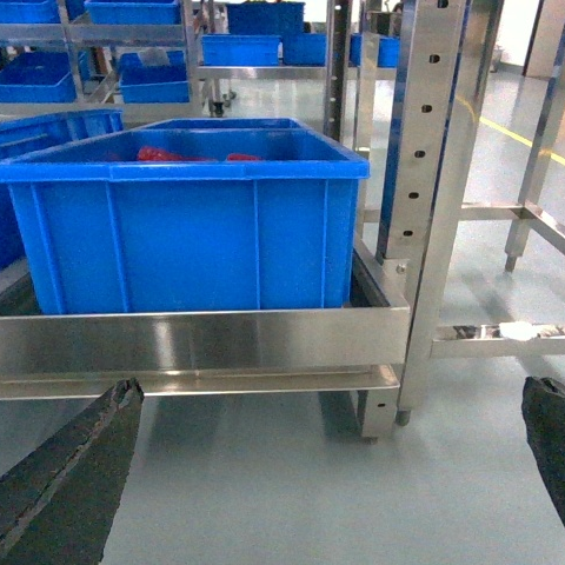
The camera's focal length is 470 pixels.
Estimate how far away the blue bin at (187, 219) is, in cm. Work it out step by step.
Real size ~ 32.3 cm
Endpoints: (19, 223), (353, 216)
Size in pixels = sqrt((353 - 19)**2 + (223 - 216)**2) = 334 px
Depth = focal length * real size / size in pixels = 470 * 32.3 / 334 = 45.5 cm
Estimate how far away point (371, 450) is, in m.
0.790
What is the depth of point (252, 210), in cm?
45.5
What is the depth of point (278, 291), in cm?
49.7
